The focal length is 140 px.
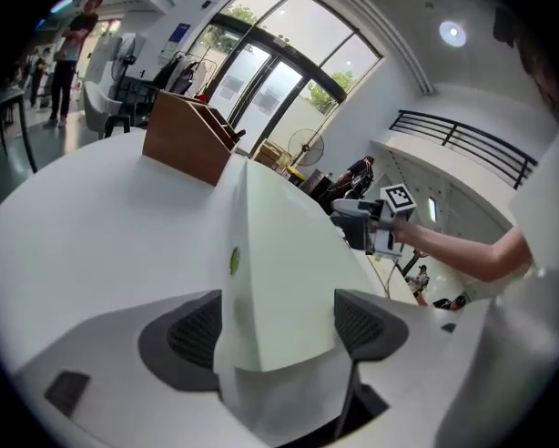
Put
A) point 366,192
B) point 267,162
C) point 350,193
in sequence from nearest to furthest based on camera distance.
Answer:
1. point 350,193
2. point 267,162
3. point 366,192

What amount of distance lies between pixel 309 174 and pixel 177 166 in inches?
131.30

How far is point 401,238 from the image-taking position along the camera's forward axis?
0.235 m

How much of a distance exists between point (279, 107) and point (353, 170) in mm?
2085

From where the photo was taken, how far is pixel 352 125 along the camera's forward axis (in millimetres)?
2536

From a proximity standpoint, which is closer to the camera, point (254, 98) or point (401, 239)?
point (401, 239)

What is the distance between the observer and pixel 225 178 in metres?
0.284

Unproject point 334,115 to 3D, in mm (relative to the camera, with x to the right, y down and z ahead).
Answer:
(1217, -2413, 2431)

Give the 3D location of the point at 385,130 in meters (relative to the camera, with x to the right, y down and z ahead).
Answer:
(2.586, -2.281, 2.440)

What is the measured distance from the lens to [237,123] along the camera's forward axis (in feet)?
8.274

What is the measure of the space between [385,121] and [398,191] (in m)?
4.097

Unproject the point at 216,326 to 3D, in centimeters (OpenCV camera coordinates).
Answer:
(-3.9, 6.4, 6.9)

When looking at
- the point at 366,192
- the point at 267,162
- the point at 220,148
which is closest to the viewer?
the point at 220,148

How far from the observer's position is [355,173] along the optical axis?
6.866 feet

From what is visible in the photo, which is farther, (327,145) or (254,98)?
(327,145)

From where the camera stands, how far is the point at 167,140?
0.169 m

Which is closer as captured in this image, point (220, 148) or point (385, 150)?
point (220, 148)

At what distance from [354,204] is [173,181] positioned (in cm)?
33.9

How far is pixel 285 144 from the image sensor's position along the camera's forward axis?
2.989m

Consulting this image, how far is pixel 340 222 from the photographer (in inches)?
12.73

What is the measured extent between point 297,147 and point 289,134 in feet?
1.181

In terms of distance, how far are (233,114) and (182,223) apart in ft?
11.078

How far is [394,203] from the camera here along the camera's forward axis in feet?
0.760
